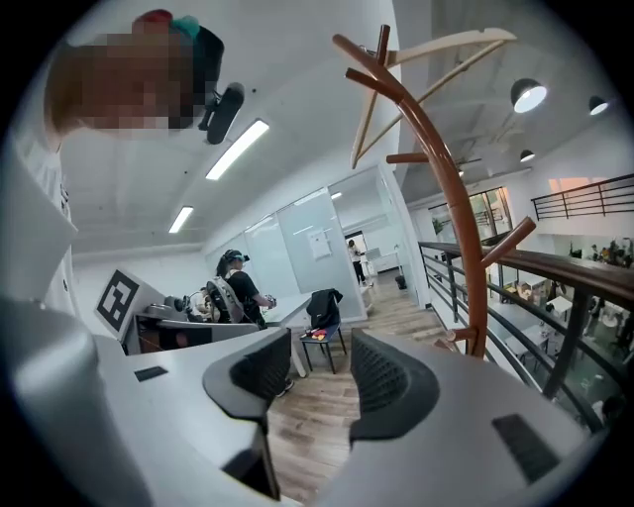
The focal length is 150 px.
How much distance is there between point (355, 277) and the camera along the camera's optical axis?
8.094 ft

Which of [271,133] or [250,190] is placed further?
[250,190]

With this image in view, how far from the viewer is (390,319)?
219.3cm

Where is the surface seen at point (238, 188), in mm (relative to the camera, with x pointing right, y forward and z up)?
(-1950, 3121, 1592)

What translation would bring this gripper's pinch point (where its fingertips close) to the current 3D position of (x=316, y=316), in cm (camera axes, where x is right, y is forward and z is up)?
(-4.1, 163.7, -68.6)

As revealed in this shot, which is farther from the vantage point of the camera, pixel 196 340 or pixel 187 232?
pixel 187 232

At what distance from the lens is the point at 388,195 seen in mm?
2257

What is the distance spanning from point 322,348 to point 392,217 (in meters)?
2.491

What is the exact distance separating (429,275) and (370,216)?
95.68 inches

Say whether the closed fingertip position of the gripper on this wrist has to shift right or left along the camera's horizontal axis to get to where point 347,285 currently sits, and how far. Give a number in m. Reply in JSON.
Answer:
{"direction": "right", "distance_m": 0.463}

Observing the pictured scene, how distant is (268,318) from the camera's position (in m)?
1.599

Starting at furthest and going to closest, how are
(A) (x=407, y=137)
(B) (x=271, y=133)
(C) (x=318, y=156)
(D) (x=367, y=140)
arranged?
1. (C) (x=318, y=156)
2. (B) (x=271, y=133)
3. (A) (x=407, y=137)
4. (D) (x=367, y=140)

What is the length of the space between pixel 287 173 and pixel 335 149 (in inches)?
42.52

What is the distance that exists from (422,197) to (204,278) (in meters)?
7.544

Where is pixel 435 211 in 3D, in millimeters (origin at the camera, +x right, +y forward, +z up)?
(4102, 4472, 1583)

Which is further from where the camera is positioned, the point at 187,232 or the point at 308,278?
the point at 187,232

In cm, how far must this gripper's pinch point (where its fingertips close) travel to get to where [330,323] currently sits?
178.3

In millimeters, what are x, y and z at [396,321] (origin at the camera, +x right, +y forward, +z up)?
(1181, 2068, -1019)

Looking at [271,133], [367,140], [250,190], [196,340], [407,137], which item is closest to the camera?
[196,340]

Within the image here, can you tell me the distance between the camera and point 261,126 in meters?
1.413

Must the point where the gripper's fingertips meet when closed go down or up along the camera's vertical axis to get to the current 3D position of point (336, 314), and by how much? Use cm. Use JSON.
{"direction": "down", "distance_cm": 65.1}

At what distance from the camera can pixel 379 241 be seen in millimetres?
4492

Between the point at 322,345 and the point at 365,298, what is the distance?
3.702 ft

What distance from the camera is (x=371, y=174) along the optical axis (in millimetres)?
2588

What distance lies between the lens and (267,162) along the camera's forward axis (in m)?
2.666

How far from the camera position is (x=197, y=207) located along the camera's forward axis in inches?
125.71

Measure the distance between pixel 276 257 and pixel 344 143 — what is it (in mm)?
2619
